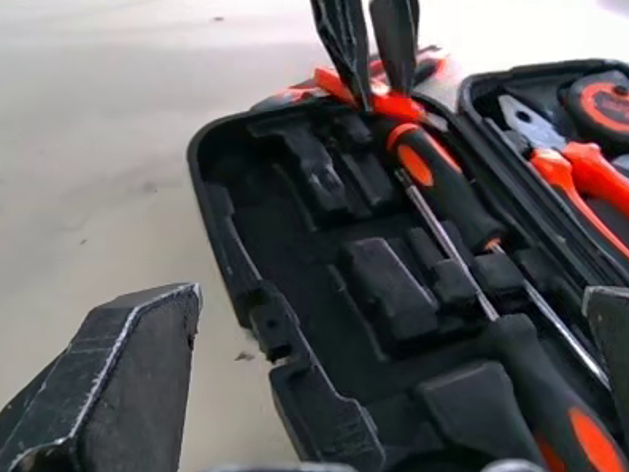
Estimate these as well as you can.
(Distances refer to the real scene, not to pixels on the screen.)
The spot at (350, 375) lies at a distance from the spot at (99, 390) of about 0.164 metres.
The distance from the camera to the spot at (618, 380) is 0.090 metres.
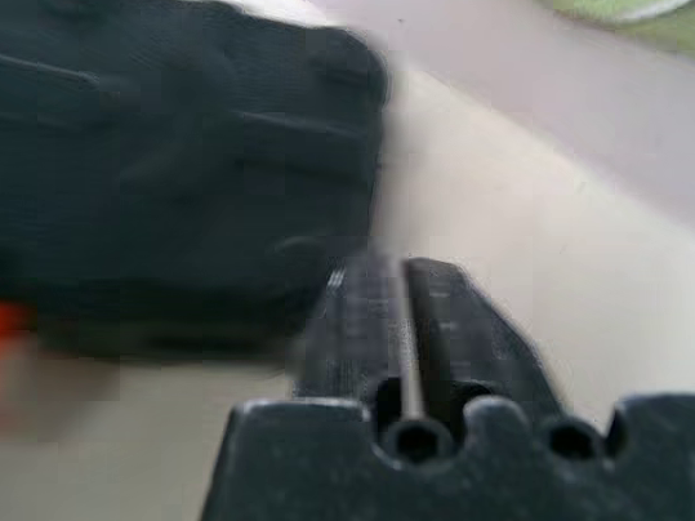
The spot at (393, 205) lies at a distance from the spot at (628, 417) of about 0.155 metres.
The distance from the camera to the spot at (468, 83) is 0.248 metres.
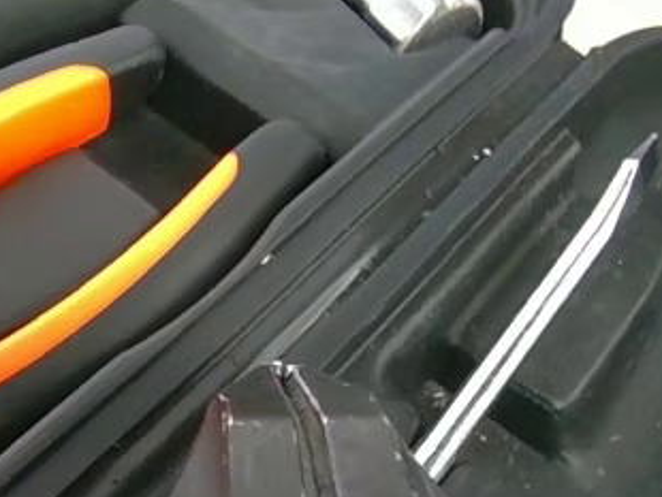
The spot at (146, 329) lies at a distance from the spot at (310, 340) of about 0.023 metres.
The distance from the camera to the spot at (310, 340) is 0.117 metres.
